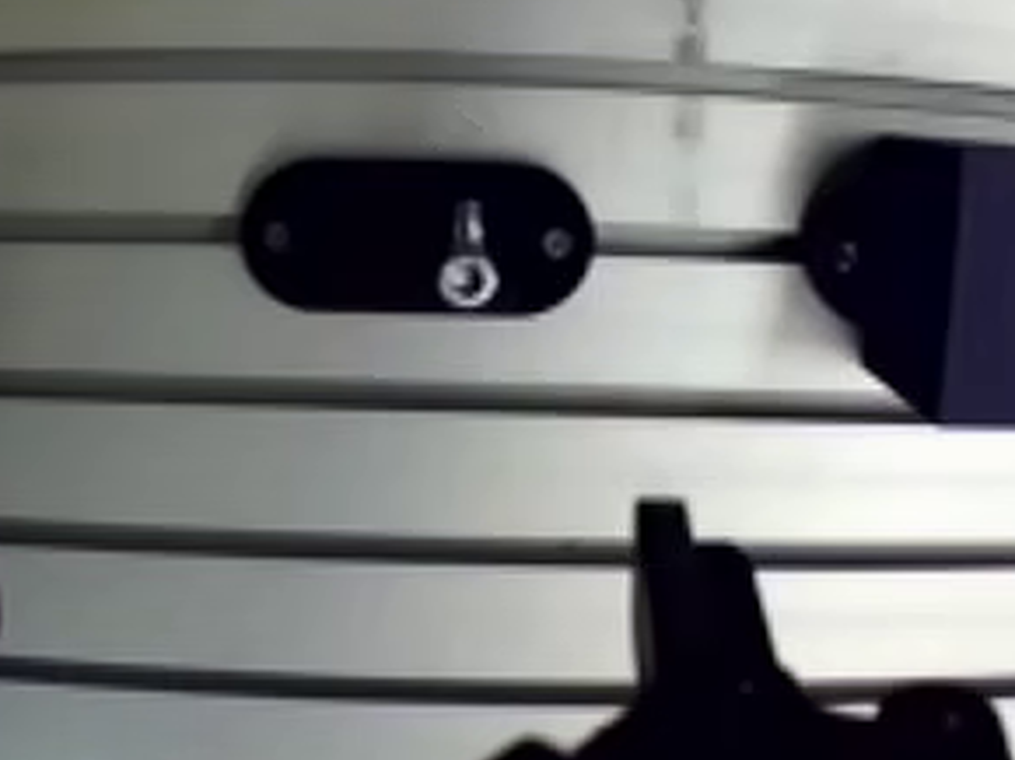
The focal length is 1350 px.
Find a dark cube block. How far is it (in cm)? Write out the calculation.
Position in the image: (1002, 253)
Edges: (982, 422), (1006, 150)
Apparent size = √((1006 - 982)² + (422 - 150)²) = 273 px
Actual size ≈ 7.3 cm
Depth = focal length × actual size / apparent size = 1350 × 7.3 / 273 = 36.1 cm
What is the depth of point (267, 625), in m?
0.426
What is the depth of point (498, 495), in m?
0.421
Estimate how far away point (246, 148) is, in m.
0.393
